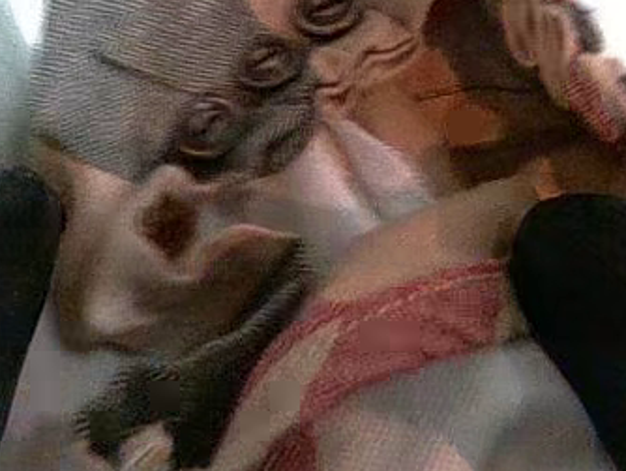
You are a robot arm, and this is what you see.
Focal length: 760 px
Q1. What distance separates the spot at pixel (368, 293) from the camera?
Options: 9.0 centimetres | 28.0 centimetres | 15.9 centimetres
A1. 9.0 centimetres

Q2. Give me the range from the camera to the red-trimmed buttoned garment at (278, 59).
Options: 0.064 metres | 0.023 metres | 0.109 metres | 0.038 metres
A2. 0.109 metres

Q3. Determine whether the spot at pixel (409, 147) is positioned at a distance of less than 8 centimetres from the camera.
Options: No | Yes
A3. No

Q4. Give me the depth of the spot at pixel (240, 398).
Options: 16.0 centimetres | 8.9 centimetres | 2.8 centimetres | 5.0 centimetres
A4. 8.9 centimetres

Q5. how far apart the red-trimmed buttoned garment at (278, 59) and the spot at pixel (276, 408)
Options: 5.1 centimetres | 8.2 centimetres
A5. 5.1 centimetres

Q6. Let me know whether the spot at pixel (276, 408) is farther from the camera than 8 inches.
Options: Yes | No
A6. No

